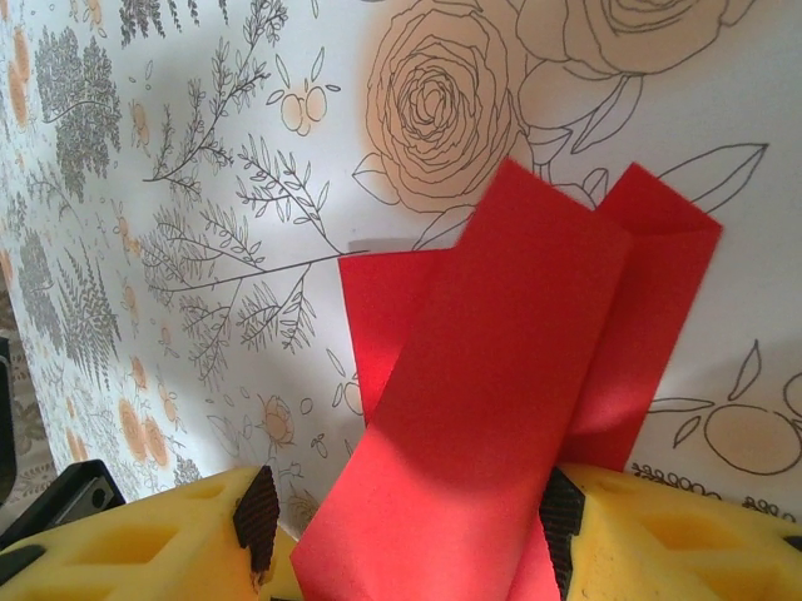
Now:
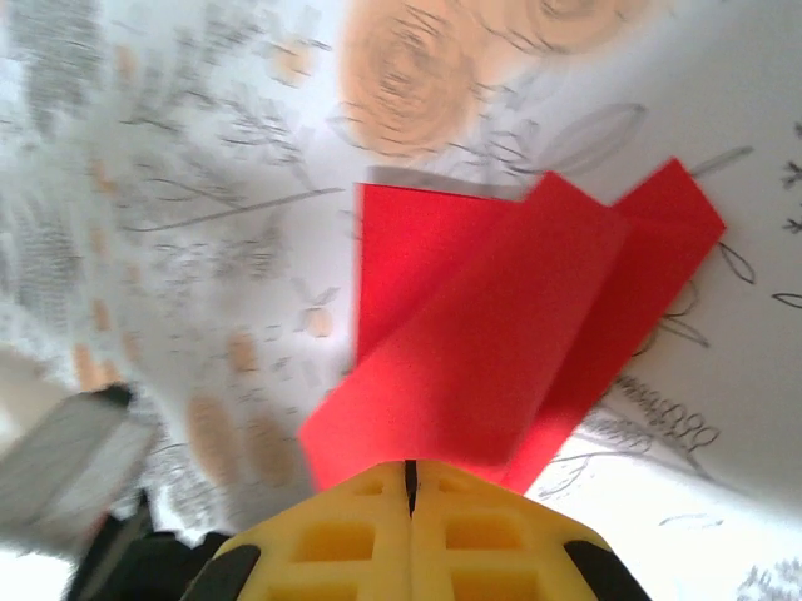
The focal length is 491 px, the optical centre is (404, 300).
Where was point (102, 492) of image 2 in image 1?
out of view
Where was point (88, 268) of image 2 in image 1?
[124, 326]
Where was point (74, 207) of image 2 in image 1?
[107, 265]
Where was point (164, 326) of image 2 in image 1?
[198, 389]
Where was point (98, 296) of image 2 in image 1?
[135, 354]
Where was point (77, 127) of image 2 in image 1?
[105, 186]
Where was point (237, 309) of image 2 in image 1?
[268, 377]
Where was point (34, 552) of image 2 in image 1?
out of view
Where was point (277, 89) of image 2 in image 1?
[294, 141]
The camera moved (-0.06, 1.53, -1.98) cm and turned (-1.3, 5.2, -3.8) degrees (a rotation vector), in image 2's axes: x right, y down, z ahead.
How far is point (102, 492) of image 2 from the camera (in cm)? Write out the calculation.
Match in image 1: out of view, so can't triangulate
Estimated depth ~ 10.0 cm
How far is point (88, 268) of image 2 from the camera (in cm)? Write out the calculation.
Match in image 1: (124, 326)
Lens distortion: small
Corrected for the turn = (124, 326) rotated by (1.3, -5.2, 3.8) degrees = (61, 295)
Disparity in x = 61 - 88 = -27 px
Pixels from centre = 61 - 404 = -343 px
Depth = (focal length * move right - pixels from centre * move ahead) / disparity = (491 * (-0.06) - (-343) * (-1.98)) / (-27) = (-29.46 - 679.14) / (-27) = -708.6 / (-27) = 26.2 cm
